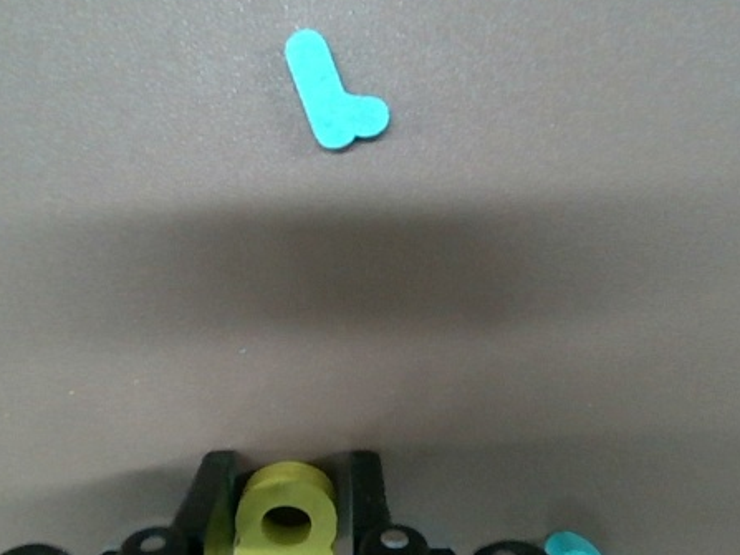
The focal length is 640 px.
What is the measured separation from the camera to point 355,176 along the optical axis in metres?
0.142

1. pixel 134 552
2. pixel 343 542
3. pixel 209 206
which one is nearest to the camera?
pixel 134 552

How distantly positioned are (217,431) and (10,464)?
0.168 ft

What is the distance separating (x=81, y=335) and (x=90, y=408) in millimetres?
18

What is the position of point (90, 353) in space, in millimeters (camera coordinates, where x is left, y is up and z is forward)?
(66, -18, 147)

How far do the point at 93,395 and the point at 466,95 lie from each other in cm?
11.0

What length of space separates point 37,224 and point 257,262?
51 millimetres

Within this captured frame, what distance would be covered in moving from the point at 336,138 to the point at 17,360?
0.299 feet

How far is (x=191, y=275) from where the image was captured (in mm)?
145

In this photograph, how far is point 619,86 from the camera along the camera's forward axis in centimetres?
14.2

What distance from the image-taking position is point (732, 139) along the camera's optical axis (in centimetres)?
14.6

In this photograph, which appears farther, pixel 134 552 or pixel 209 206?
pixel 209 206

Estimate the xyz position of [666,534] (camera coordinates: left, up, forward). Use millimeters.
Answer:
(-73, -63, 165)

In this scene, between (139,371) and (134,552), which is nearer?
(134,552)

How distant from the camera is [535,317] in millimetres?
152

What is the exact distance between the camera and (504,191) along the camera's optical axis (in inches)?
5.71

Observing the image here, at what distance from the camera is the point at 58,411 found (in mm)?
149

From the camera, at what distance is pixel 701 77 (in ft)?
0.467

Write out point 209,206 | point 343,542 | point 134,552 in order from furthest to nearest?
1. point 343,542
2. point 209,206
3. point 134,552

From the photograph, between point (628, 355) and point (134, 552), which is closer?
point (134, 552)

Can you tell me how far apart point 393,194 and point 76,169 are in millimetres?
71

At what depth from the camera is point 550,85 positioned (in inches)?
5.55

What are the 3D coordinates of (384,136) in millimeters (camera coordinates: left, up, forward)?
(-3, 31, 141)
